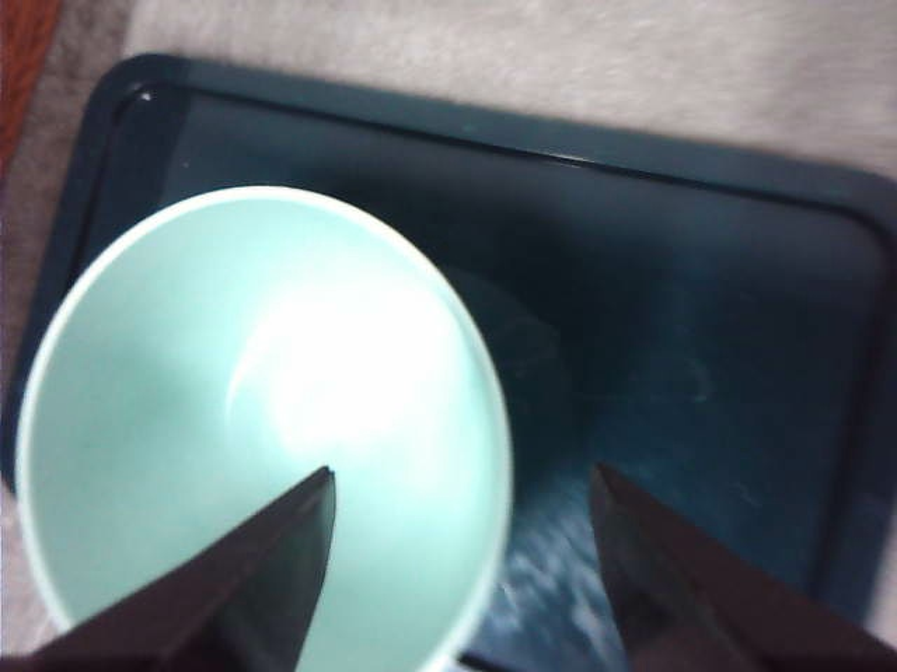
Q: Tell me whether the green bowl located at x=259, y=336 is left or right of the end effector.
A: left
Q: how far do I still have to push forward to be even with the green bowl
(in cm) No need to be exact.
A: 7 centimetres
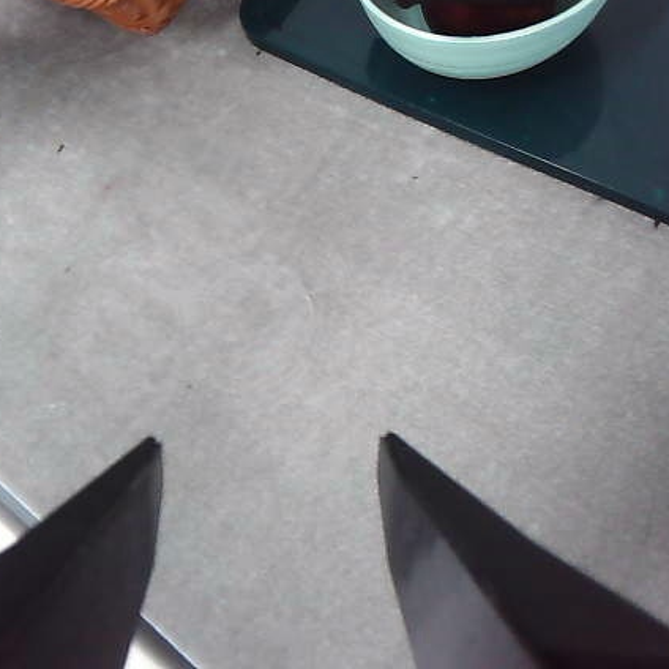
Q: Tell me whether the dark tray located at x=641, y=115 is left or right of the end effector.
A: right
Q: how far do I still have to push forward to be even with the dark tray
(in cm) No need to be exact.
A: 22 centimetres
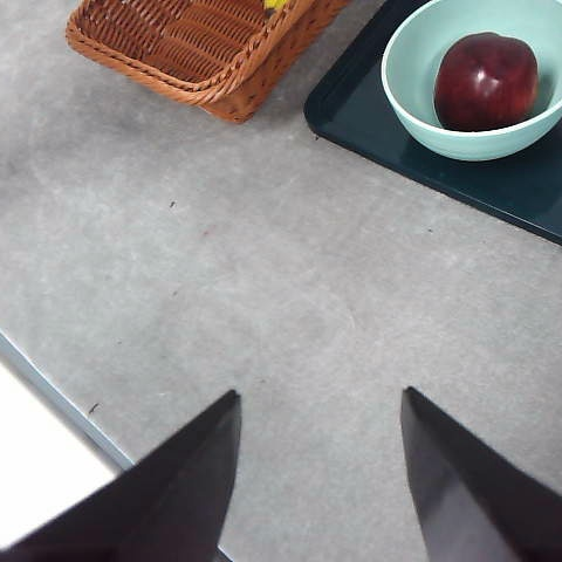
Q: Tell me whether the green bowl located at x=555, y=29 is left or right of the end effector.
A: right
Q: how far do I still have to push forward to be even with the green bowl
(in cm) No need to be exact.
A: 26 centimetres
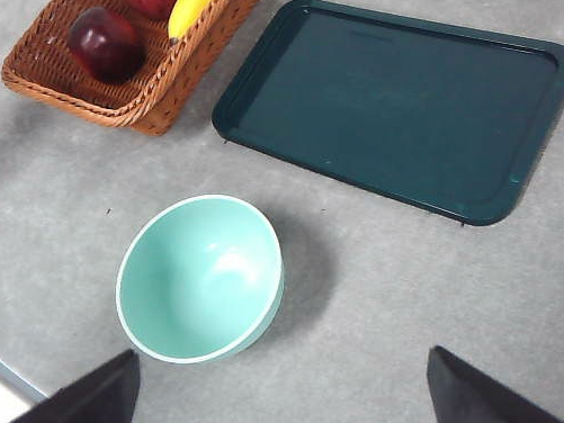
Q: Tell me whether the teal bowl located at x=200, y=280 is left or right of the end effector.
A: left
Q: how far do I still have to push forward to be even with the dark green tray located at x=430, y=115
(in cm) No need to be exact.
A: 30 centimetres
